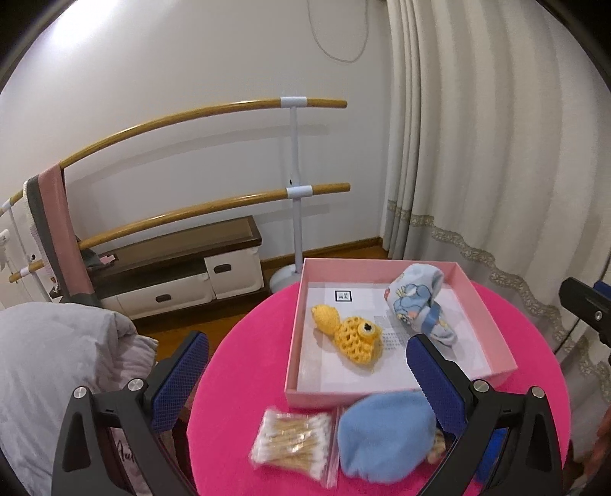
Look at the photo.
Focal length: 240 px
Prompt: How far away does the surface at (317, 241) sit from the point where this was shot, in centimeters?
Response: about 172.1 cm

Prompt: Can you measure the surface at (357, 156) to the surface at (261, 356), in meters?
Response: about 1.521 m

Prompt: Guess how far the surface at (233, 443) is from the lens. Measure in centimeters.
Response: about 17.7 cm

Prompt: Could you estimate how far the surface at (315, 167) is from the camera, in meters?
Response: about 1.411 m

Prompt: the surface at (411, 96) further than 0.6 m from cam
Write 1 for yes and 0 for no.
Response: 1

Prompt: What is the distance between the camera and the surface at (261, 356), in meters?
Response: about 0.272 m

